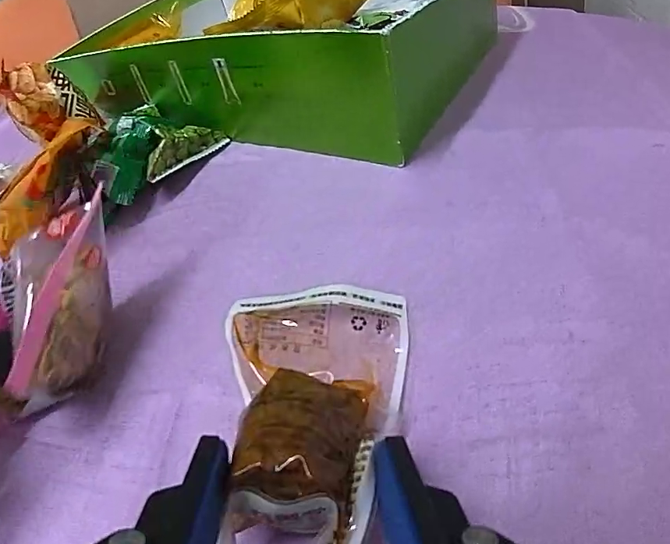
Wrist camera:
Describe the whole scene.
A gripper's two dark fingers are on either side of a clear-fronted packet holding a brown piece of food, on a purple cloth-like surface. Several colorful snack packets are gathered on the left. Behind them is an open green container with yellow packets inside.
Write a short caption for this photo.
A robotic gripper reaches for a packaged brown snack on a purple surface.
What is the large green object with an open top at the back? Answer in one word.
Box
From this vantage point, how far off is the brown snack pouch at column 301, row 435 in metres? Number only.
0.109
